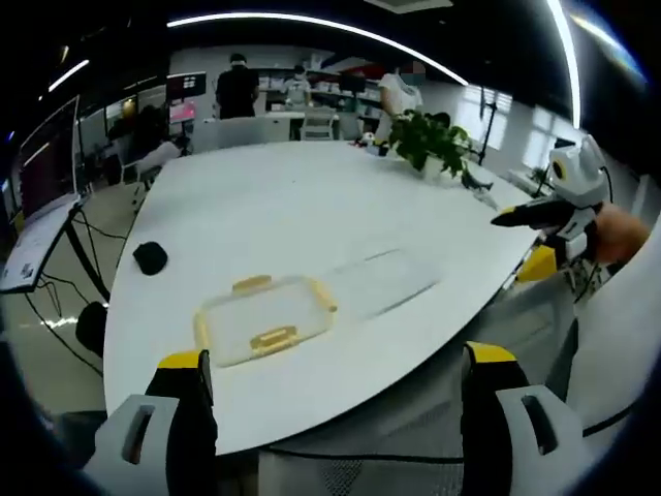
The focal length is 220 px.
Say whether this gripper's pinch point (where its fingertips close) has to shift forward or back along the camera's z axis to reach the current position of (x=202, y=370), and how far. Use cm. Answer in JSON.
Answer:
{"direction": "back", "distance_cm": 5.1}

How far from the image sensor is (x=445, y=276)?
15.55 inches

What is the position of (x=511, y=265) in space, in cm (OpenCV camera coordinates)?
(48.2, 4.4, 45.6)

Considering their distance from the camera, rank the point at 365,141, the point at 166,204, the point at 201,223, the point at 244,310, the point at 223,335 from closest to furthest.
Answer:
the point at 223,335
the point at 244,310
the point at 201,223
the point at 166,204
the point at 365,141

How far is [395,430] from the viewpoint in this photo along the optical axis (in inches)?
7.02

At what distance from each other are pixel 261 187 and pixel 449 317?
58.2 cm

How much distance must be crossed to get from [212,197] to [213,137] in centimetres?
68.0

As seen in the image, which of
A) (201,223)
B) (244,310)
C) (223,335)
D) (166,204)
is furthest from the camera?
(166,204)

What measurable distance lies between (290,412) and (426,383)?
18.7 cm

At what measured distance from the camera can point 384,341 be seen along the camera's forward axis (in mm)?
278

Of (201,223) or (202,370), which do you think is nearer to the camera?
(202,370)

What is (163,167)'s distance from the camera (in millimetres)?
744

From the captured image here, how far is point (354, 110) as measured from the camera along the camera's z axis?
11.725 feet

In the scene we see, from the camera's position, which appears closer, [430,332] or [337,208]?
[430,332]

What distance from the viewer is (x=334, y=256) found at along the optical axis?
40.4 cm

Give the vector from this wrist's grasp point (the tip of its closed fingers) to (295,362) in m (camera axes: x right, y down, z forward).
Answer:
(-0.046, 0.089, 0.117)

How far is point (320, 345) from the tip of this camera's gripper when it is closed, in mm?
159

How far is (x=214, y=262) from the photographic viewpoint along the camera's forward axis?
0.351 metres

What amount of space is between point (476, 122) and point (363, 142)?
485.1 cm

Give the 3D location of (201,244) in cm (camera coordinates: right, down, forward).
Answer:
(-27.0, -0.9, 38.3)

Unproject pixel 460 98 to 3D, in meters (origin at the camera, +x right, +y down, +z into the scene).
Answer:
(3.206, -3.869, 3.967)

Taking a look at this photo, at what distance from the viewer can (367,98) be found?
4.567m

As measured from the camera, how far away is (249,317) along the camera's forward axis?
280mm

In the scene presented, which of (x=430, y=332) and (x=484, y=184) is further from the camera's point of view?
(x=484, y=184)

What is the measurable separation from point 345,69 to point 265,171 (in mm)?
5102

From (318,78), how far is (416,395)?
5.489 m

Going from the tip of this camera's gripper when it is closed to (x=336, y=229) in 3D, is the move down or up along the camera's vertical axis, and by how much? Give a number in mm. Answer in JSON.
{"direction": "up", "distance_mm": 91}
